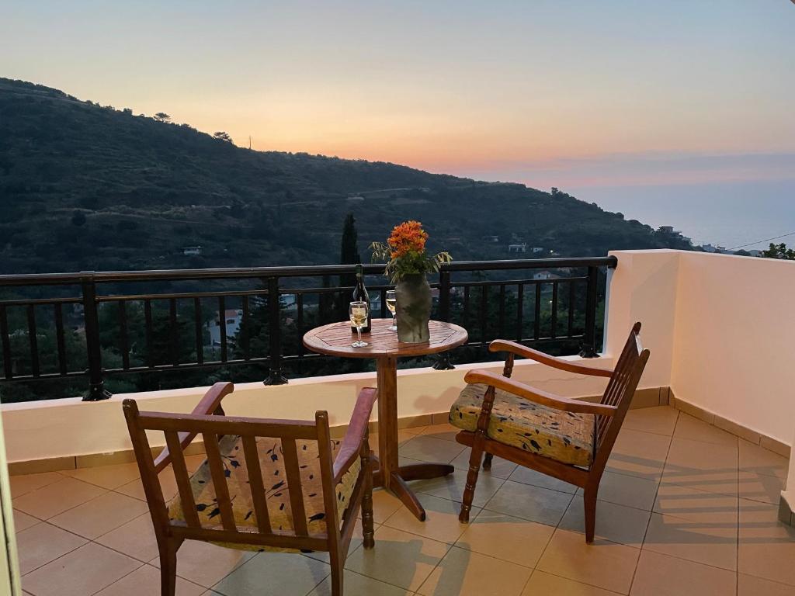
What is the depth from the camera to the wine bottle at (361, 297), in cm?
273.4
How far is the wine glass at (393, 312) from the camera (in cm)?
271.4
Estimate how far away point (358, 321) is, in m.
2.658
